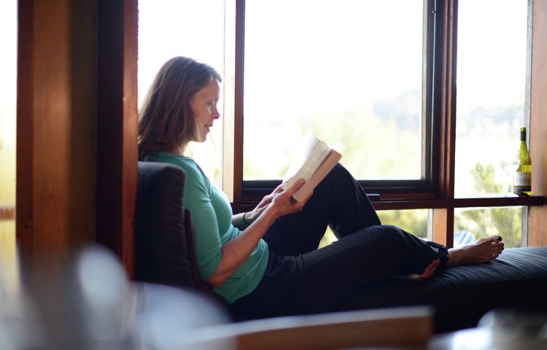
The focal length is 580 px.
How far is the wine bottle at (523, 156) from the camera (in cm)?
334.4
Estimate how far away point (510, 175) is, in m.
3.44
